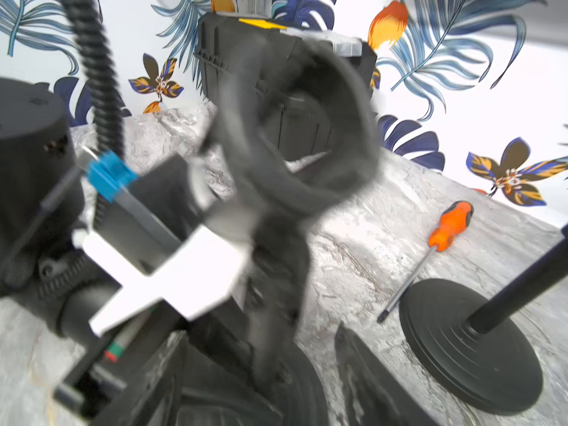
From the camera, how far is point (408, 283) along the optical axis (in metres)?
0.29

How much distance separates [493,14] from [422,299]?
44.9 centimetres

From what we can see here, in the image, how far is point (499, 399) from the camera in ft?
0.70

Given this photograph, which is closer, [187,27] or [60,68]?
[60,68]

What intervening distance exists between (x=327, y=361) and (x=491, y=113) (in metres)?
0.50

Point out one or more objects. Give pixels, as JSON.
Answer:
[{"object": "clip", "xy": [303, 121]}]

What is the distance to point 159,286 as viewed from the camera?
8.6 cm

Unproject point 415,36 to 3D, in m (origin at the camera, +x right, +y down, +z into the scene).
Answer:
(0.254, -0.322, 0.483)

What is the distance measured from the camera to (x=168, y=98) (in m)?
0.62

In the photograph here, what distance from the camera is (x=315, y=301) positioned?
0.846ft

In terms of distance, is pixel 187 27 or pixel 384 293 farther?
pixel 187 27

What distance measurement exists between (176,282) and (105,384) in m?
0.07

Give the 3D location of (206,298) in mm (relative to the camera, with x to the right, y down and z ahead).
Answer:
(-28, 28, 83)

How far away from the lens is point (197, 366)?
12.2cm

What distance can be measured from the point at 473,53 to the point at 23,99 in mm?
602

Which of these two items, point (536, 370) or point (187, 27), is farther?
point (187, 27)

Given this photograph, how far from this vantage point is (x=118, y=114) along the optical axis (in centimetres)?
8.8

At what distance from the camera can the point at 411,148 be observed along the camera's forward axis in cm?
56.6
